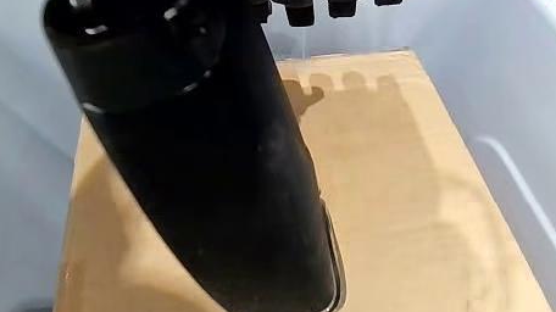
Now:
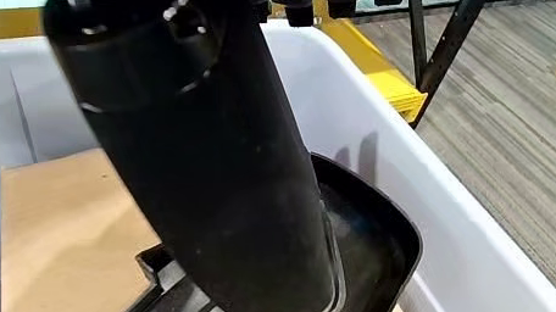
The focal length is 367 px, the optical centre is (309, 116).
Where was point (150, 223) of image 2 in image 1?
on the gripper
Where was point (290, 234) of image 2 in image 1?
on the gripper
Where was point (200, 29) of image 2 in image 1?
on the gripper
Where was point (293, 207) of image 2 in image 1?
on the gripper
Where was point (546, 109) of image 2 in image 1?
out of view
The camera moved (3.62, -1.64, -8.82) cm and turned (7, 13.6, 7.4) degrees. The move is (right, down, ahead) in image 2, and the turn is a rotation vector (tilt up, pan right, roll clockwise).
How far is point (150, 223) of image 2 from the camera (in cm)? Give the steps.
Match in image 1: it moves with the camera, so can't triangulate
Estimated depth ≈ 6.6 cm
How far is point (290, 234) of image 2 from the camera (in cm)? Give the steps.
Match in image 1: it moves with the camera, so can't triangulate
Estimated depth ≈ 7.3 cm
